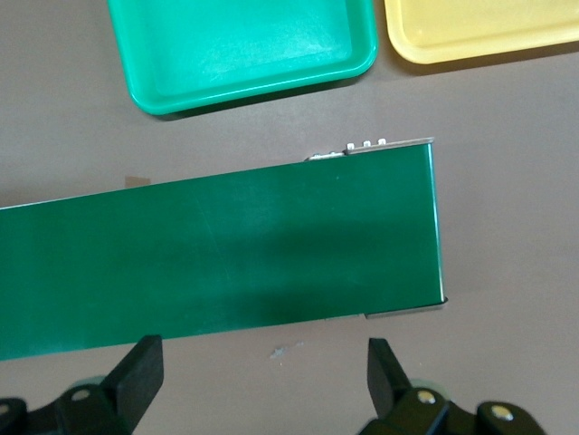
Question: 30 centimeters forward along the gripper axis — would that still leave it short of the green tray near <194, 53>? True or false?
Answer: False.

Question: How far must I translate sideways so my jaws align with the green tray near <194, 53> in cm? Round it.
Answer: left by 9

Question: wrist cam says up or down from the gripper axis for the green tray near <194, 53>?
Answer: up

